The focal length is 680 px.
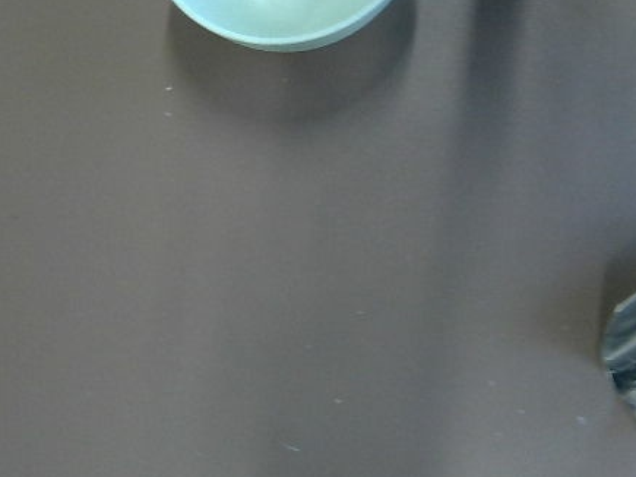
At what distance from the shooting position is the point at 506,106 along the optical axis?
0.34 meters

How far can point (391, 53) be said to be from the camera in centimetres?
34.9

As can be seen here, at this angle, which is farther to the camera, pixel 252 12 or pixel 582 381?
pixel 252 12

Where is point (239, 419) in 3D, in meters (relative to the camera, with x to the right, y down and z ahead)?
(-0.040, 0.091, 0.347)

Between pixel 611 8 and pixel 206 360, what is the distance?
0.27m

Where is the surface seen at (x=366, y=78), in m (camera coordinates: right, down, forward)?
(0.025, -0.084, 0.350)

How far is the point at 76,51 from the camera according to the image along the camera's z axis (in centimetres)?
37.8

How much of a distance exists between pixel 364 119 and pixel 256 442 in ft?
0.57

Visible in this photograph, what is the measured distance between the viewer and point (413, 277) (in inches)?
13.31

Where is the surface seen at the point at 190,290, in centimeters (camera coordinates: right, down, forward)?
(-6.6, 2.7, 35.6)

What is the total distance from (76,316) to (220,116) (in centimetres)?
13.1

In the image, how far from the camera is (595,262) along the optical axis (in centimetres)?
32.5

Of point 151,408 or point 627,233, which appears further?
point 151,408

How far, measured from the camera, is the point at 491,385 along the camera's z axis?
328 mm

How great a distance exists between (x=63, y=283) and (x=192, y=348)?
0.264ft

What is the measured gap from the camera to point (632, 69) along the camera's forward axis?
32.9 cm

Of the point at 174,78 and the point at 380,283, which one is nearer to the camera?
the point at 380,283

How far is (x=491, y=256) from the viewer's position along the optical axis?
33.3 cm

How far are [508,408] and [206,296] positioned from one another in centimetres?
16.0

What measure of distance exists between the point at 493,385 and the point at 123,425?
188 millimetres

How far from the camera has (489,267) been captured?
333mm
